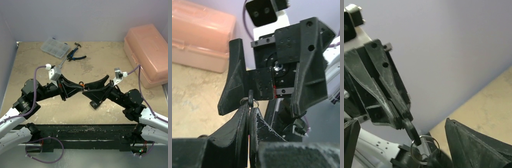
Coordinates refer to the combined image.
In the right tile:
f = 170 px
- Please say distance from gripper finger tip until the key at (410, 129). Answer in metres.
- 0.016 metres
